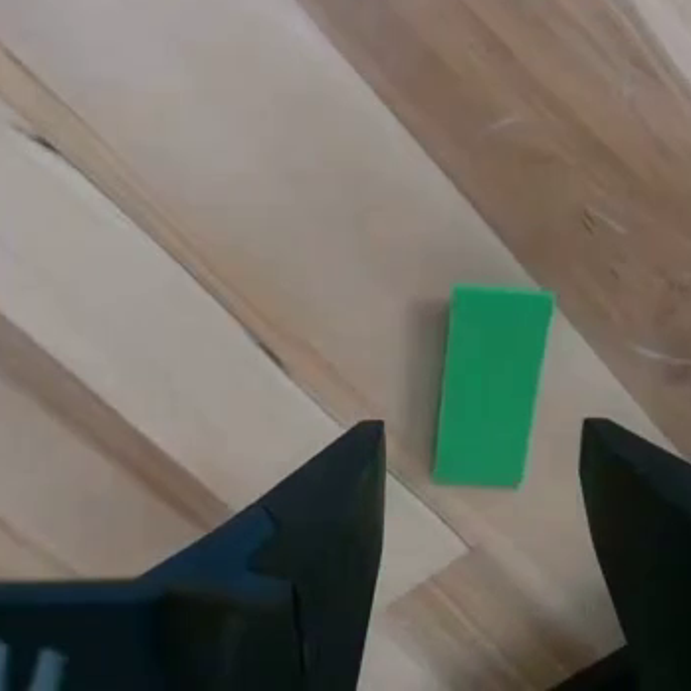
Query: Need to align with the green eraser seen at column 499, row 315: what's my horizontal and vertical correction in mm? No need to be exact. Format: JSON Positive means right and down.
Result: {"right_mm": 3, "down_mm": -15}
Query: How far ahead of the fingertips is the green eraser seen at column 499, row 315, measured along the gripper's pointing direction in mm? No need to be exact. Format: JSON
Result: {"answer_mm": 25}
